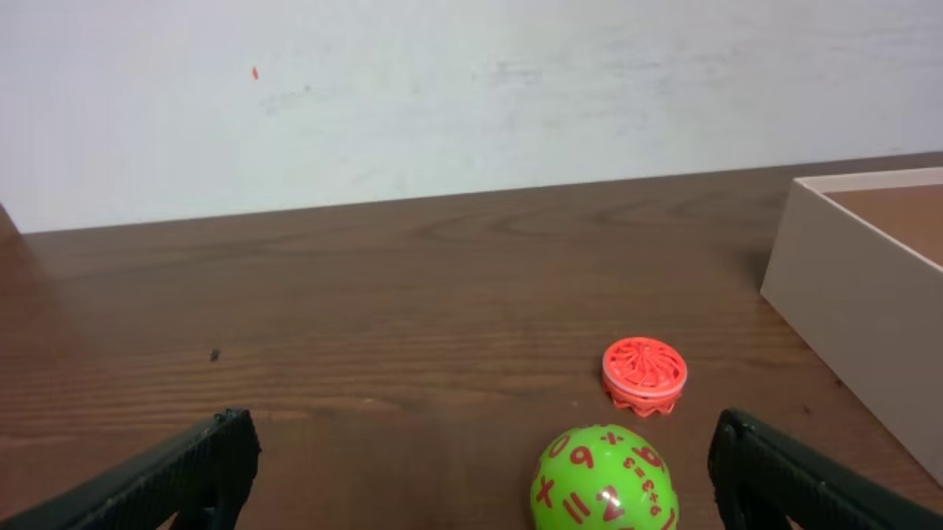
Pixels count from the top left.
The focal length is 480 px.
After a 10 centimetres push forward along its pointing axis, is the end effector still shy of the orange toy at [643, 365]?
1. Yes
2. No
1.
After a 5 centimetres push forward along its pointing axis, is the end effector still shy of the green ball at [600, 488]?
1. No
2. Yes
2.
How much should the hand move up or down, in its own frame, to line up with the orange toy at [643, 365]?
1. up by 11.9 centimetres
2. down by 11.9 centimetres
2.
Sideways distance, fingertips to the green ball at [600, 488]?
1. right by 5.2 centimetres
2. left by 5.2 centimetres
1.
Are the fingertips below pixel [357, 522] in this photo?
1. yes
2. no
2.
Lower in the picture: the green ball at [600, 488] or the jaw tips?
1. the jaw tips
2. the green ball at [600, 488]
2.
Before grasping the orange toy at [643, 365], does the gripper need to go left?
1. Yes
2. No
2.
